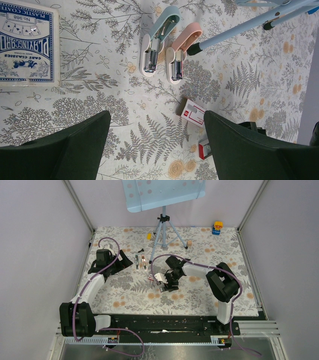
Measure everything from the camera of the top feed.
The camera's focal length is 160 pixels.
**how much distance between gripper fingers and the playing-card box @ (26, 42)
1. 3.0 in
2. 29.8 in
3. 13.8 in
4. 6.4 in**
4. 6.4 in

